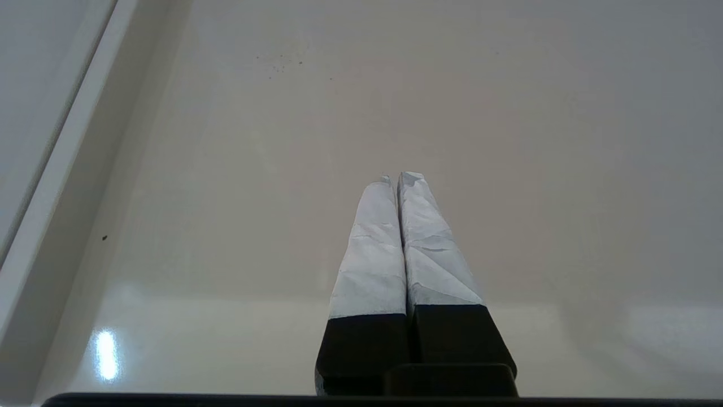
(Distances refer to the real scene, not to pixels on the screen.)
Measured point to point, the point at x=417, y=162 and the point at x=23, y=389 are 246 mm apart.
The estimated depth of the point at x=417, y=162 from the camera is 243 mm.
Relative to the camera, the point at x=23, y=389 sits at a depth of 183 mm.
